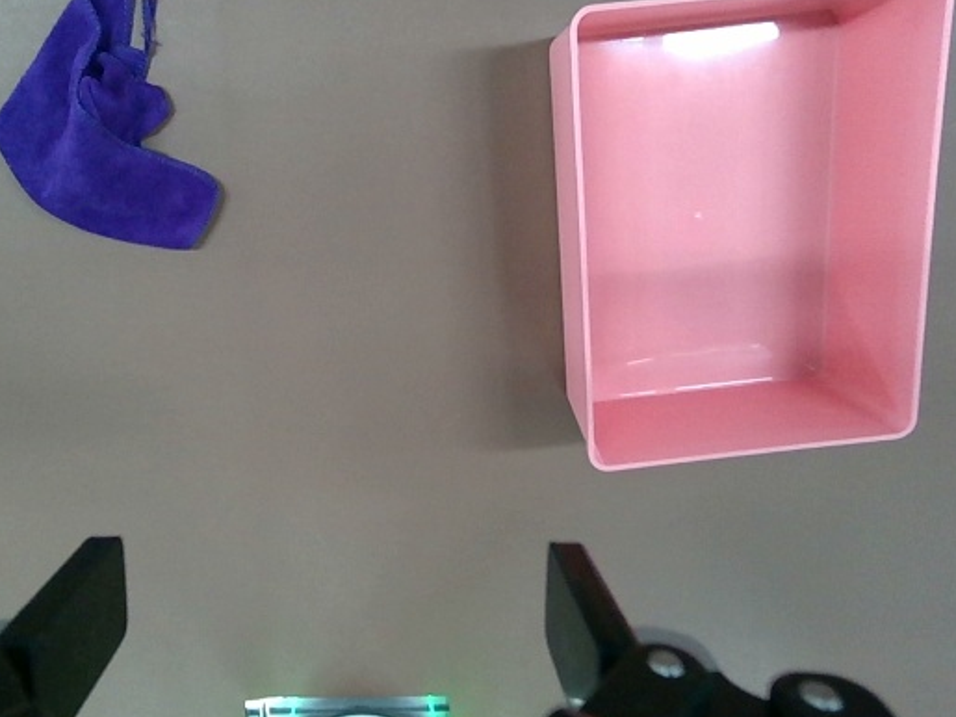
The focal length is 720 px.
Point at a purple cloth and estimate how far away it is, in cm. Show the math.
Position in the image: (78, 116)
Edge pixels: (59, 20), (131, 242)
Span in the image = sqrt((131 - 59)^2 + (242 - 20)^2) = 233 px
Actual span: about 17.1 cm
Depth = focal length * actual span / span in the image = 720 * 17.1 / 233 = 52.8 cm
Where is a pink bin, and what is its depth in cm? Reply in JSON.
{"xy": [747, 134], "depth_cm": 56.0}
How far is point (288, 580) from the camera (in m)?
0.65
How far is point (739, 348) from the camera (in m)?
0.60
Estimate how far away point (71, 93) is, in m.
0.52
